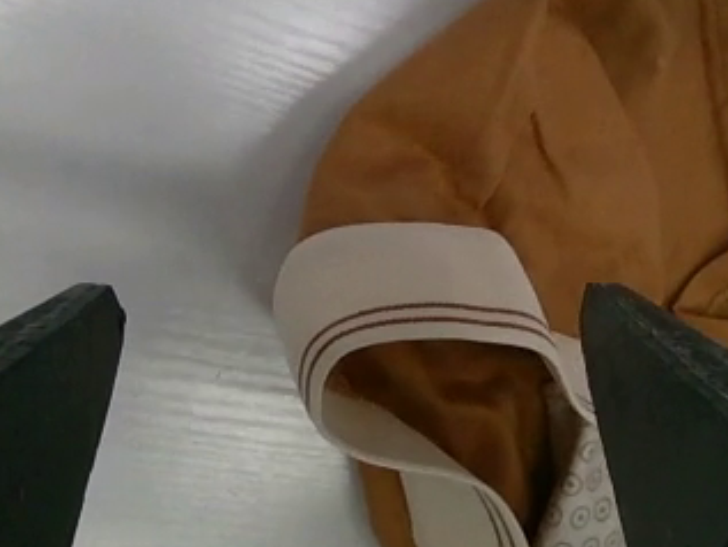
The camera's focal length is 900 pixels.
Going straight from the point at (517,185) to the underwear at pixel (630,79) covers 4.9cm.
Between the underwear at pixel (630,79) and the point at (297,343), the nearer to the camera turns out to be the point at (297,343).
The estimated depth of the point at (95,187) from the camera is 21.4cm.
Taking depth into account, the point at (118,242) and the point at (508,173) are 9.8cm apart.
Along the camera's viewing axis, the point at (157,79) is 21.3cm out.
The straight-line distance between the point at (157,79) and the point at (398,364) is 9.5cm.
